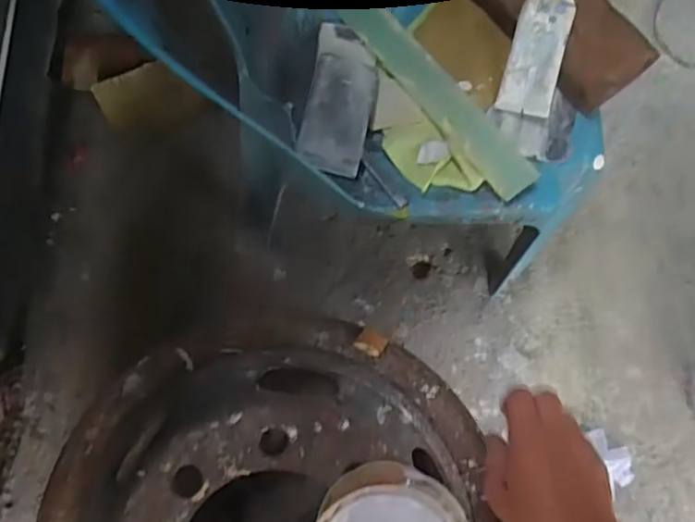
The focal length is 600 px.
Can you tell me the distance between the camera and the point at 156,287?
1042 mm

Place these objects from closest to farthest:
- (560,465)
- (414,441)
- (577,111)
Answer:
(560,465)
(577,111)
(414,441)

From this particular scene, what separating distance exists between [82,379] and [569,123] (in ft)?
2.753

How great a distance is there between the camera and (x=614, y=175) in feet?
3.371

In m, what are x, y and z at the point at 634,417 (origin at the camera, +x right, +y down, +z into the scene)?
(0.464, 0.253, 0.966)

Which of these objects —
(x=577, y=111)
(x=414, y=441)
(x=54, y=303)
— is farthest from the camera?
(x=54, y=303)

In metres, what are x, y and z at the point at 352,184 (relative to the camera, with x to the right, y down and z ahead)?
(0.006, -0.083, 0.649)

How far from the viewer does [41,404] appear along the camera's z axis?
96.6 cm

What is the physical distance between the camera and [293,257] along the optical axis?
1026mm

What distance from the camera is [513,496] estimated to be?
42.6 centimetres

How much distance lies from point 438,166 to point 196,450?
43.2 cm

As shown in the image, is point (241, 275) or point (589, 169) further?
point (241, 275)

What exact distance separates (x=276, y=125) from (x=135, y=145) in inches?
18.43

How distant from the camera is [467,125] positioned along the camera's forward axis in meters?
0.641

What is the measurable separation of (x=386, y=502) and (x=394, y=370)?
270 millimetres

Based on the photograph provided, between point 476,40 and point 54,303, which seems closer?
point 476,40

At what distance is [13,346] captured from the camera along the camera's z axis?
960 mm

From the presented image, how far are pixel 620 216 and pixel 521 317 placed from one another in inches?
9.68

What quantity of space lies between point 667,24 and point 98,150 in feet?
3.420

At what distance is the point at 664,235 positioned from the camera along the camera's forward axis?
101.8cm

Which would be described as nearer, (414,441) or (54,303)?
(414,441)

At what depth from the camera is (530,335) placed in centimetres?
100.2

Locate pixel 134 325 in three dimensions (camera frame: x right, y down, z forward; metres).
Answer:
(-0.367, 0.111, 1.030)
